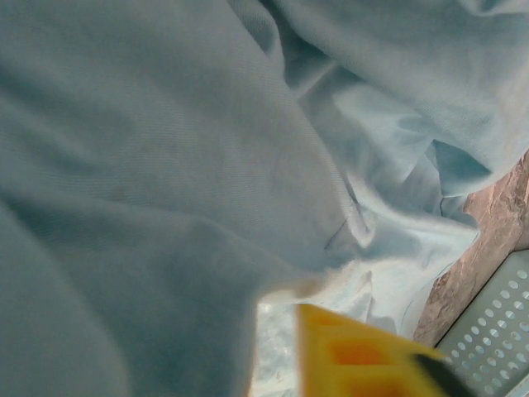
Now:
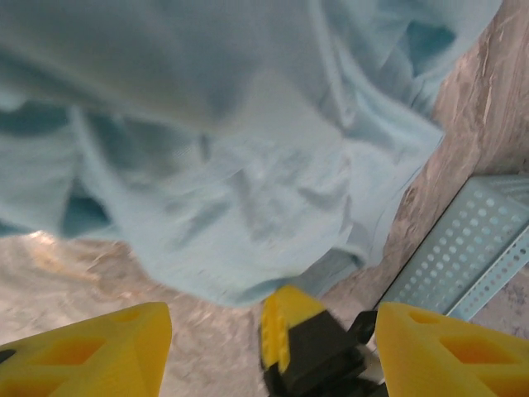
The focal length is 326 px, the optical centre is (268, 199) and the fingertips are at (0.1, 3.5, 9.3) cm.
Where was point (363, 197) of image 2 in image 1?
[388, 296]
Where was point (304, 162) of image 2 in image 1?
[317, 291]
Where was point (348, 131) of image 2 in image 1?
[367, 251]
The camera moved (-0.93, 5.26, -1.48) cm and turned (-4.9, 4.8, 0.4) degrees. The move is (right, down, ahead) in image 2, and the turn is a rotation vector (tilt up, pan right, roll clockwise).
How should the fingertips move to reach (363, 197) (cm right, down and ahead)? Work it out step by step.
In image 1: (388, 296)
Lens distortion: small
With the camera's turn undone = (388, 296) rotated by (4.9, -4.8, -0.4) degrees = (356, 264)
Shift in y = 264 - 197 = 67 px
Pixels from centre = 264 - 199 = 65 px
Depth = (focal length * move down - pixels from centre * move ahead) / shift = (326 * 5.26 - 65 * (-1.48)) / 67 = (1714.76 - (-96.2)) / 67 = 1810.96 / 67 = 27.0 cm
Right of the camera = (x - centre x) * depth / focal length = (363 - 268) * 27.0 / 326 = 7.9 cm
Down from the camera = (y - centre y) * depth / focal length = (197 - 199) * 27.0 / 326 = -0.2 cm
Offset = (right, down, depth) - fingertips = (7.9, -0.2, 27.0) - (0.1, 3.5, 9.3) = (7.8, -3.7, 17.7) cm
Would closing now pinch that exact spot? no
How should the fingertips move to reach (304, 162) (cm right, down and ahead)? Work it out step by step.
In image 1: (317, 291)
Lens distortion: small
With the camera's turn undone = (317, 291) rotated by (4.9, -4.8, -0.4) degrees = (289, 261)
Shift in y = 261 - 162 = 99 px
Pixels from centre = 261 - 199 = 62 px
Depth = (focal length * move down - pixels from centre * move ahead) / shift = (326 * 5.26 - 62 * (-1.48)) / 99 = (1714.76 - (-91.76)) / 99 = 1806.52 / 99 = 18.2 cm
Right of the camera = (x - centre x) * depth / focal length = (304 - 268) * 18.2 / 326 = 2.0 cm
Down from the camera = (y - centre y) * depth / focal length = (162 - 199) * 18.2 / 326 = -2.1 cm
Offset = (right, down, depth) - fingertips = (2.0, -2.1, 18.2) - (0.1, 3.5, 9.3) = (1.9, -5.6, 8.9) cm
Would closing now pinch that exact spot? no
